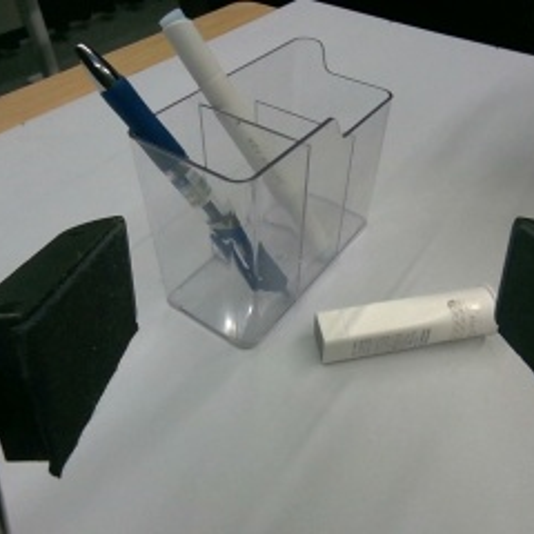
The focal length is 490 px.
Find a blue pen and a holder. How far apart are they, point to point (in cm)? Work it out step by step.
Blue pen: pixel (256, 268), depth ≈ 20.9 cm
Holder: pixel (297, 194), depth ≈ 20.6 cm
Offset in the image plane ≈ 3.6 cm
Depth offset = 20.9 − 20.6 = 0.3 cm
Total distance = √(offset in the image plane² + depth offset²) = √(3.6² + 0.3²) = 3.6 cm
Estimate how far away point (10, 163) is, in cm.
35.3
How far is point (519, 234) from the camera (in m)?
0.10
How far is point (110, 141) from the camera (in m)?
0.38
